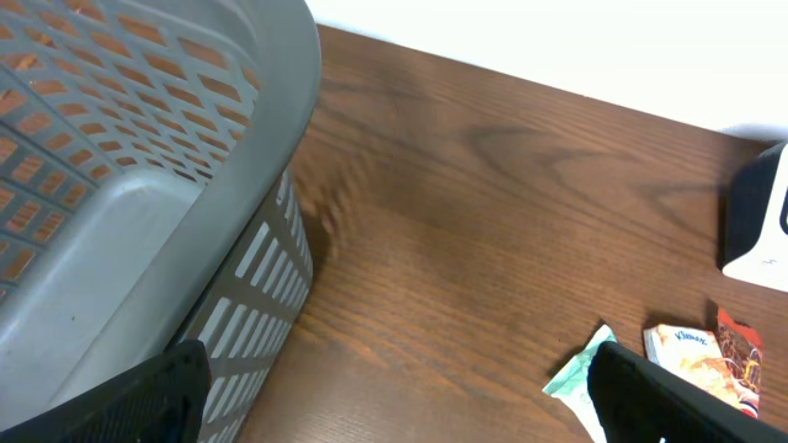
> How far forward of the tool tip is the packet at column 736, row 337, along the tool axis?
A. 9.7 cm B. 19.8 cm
B
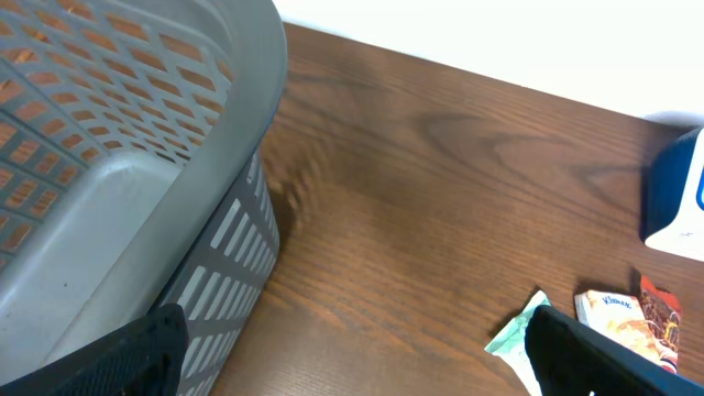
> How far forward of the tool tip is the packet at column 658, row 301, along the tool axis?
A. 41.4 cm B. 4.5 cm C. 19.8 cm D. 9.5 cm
C
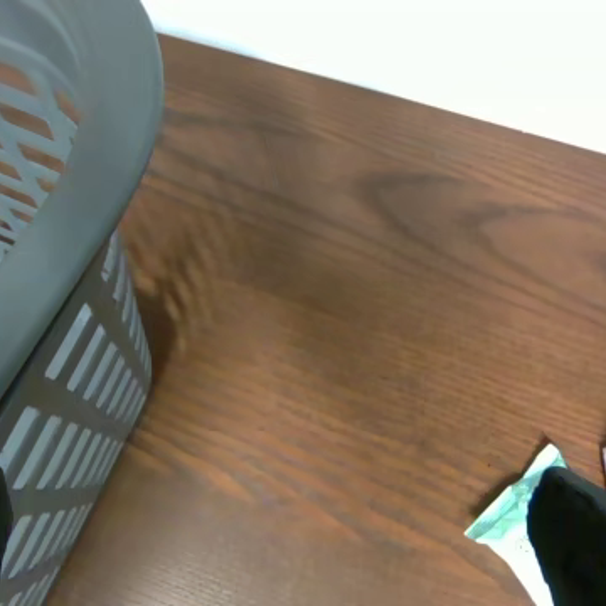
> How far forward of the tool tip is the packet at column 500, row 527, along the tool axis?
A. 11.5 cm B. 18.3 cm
B
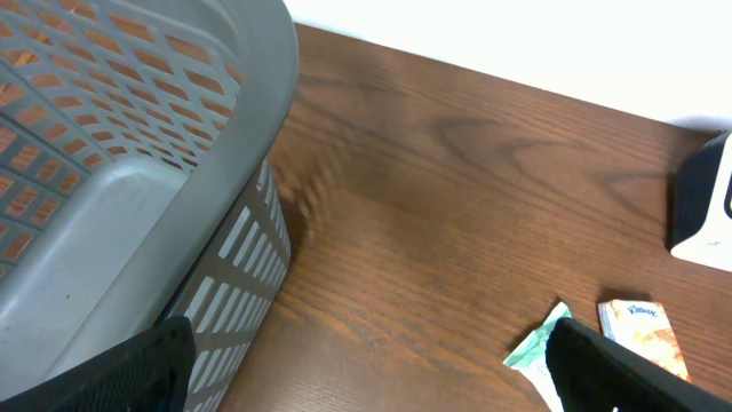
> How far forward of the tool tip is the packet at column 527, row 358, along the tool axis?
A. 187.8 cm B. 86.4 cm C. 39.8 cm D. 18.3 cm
D
